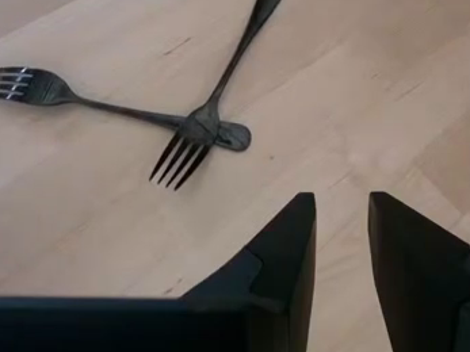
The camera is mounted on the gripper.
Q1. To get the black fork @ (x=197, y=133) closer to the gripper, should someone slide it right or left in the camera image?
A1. right

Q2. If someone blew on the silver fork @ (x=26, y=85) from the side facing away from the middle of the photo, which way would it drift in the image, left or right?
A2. right

